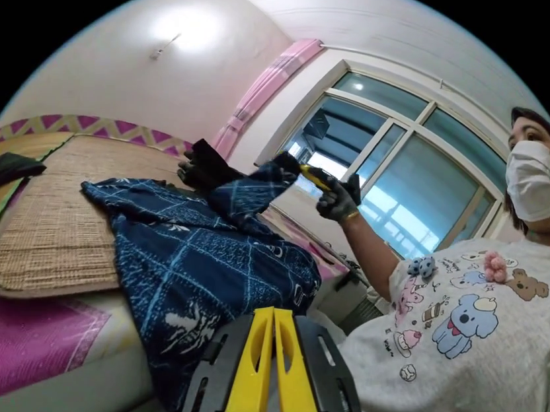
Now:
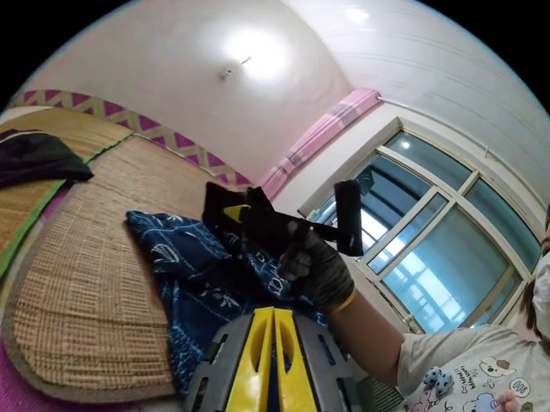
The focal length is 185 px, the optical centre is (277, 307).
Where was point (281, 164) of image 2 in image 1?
[230, 122]
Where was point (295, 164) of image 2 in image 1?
[243, 120]
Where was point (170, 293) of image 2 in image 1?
[117, 221]
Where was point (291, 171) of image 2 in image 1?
[241, 128]
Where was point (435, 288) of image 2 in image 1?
[407, 220]
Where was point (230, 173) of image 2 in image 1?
[179, 144]
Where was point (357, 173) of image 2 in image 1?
[309, 118]
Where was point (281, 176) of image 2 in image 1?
[231, 134]
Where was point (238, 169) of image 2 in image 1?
[185, 138]
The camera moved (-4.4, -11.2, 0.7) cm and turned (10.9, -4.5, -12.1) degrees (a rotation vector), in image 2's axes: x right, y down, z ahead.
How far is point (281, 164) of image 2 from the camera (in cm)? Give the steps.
In image 1: (230, 122)
Lens distortion: too large to triangulate
Estimated depth ≈ 159.2 cm
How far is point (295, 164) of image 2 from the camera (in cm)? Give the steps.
In image 1: (243, 120)
Lens distortion: too large to triangulate
Estimated depth ≈ 160.9 cm
